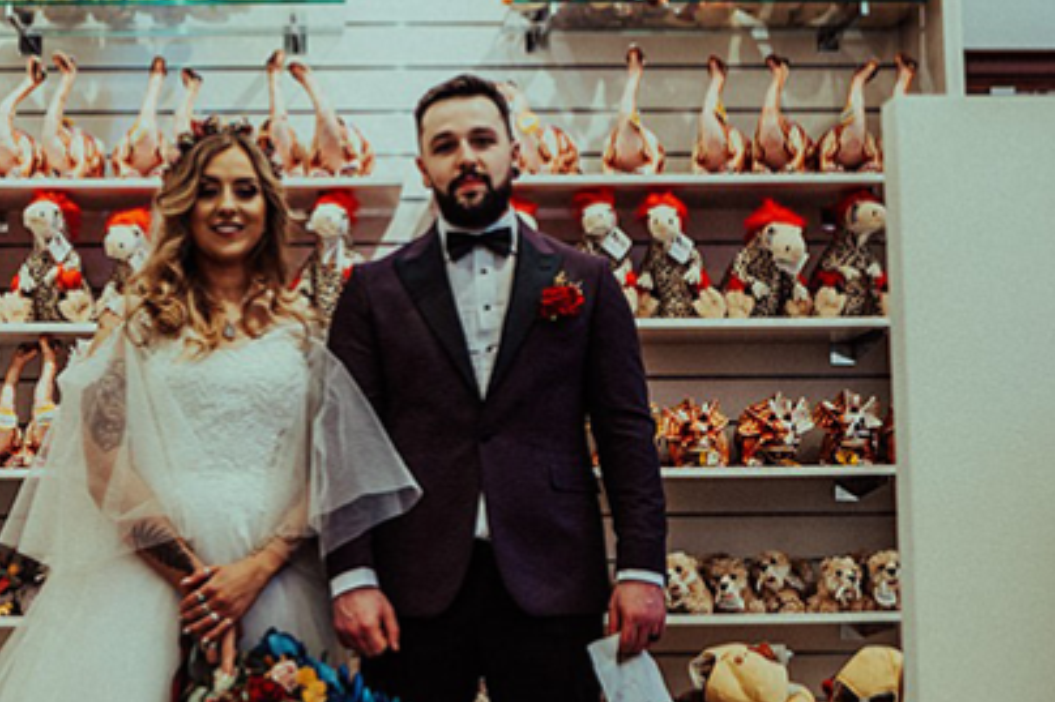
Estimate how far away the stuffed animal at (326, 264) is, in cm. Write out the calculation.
Opposite edges: (331, 189), (324, 322)
Real span ~ 30.2 cm
Apparent span = sqrt((331 - 324)**2 + (322 - 189)**2) = 133 px
Focal length ~ 1510 px
Distance = focal length * real span / apparent span = 1510 * 30.2 / 133 = 342.9 cm
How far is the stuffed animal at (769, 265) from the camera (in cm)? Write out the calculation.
Opposite edges: (768, 198), (768, 317)
Real span ~ 27.6 cm
Apparent span = 317 - 198 = 119 px
Distance = focal length * real span / apparent span = 1510 * 27.6 / 119 = 350.2 cm
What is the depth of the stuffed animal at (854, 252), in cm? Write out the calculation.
Opposite edges: (852, 191), (851, 316)
Real span ~ 28.8 cm
Apparent span = sqrt((852 - 851)**2 + (316 - 191)**2) = 125 px
Distance = focal length * real span / apparent span = 1510 * 28.8 / 125 = 347.9 cm
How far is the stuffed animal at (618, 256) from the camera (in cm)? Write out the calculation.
Opposite edges: (581, 194), (637, 310)
Real span ~ 29.7 cm
Apparent span = sqrt((637 - 581)**2 + (310 - 194)**2) = 129 px
Distance = focal length * real span / apparent span = 1510 * 29.7 / 129 = 347.7 cm
